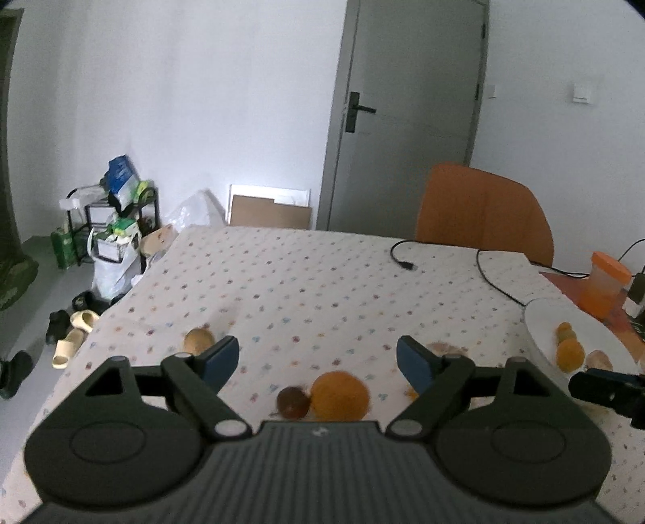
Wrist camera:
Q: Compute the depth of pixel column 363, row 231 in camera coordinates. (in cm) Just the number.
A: 181
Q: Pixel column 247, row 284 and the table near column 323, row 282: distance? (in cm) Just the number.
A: 10
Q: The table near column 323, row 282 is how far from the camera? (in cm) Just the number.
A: 38
